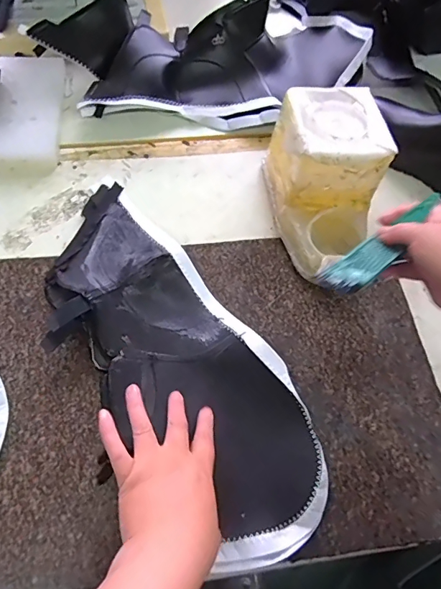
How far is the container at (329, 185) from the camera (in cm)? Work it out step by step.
Edges: (366, 88), (303, 277)
Real size ≈ 23.5 cm
Size in the image = √((366 - 303)² + (277 - 88)²) = 199 px
Focal length ≈ 420 px
Depth = focal length × real size / size in the image = 420 × 23.5 / 199 = 49.6 cm
